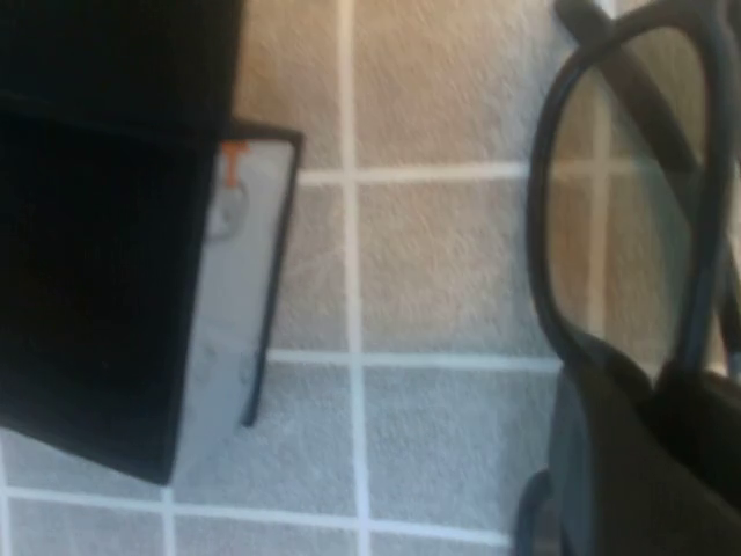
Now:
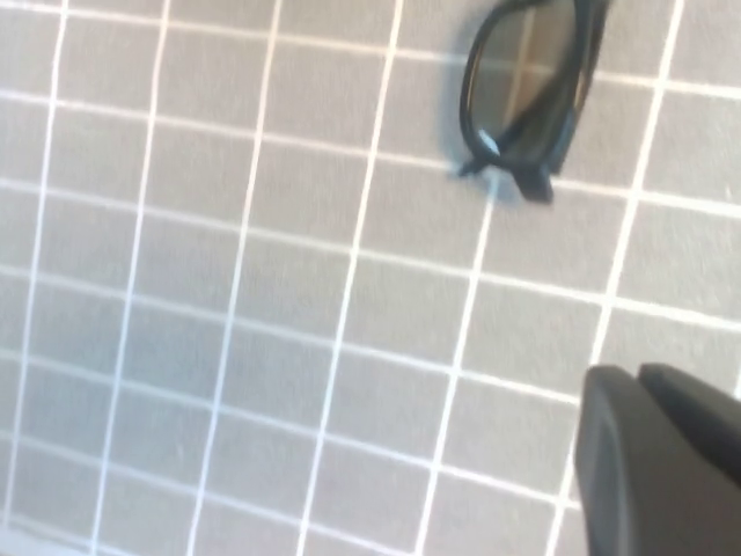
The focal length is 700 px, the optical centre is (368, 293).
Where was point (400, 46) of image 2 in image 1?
[373, 523]
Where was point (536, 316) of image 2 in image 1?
out of view
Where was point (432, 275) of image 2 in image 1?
out of view
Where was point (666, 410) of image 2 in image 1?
on the gripper
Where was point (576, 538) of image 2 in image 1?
out of view
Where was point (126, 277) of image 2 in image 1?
out of view
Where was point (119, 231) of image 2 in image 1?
out of view
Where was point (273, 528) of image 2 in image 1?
out of view
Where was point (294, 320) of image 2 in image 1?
out of view
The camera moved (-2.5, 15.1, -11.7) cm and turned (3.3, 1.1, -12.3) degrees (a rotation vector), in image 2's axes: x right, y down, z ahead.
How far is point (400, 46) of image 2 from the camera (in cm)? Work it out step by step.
In image 1: (373, 523)
Lens distortion: small
With the camera's turn undone = (373, 523) rotated by (-3.3, -1.1, 12.3) degrees = (305, 563)
Disparity in y = 563 - 46 = 517 px
Pixels from centre = 563 - 293 = 270 px
Depth = (focal length * move down - pixels from centre * move ahead) / disparity = (700 * 15.1 - 270 * (-11.7)) / 517 = (10570 - (-3159)) / 517 = 13729 / 517 = 26.6 cm
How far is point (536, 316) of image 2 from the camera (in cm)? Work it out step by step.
In image 1: out of view, so can't triangulate
Depth: about 26.3 cm
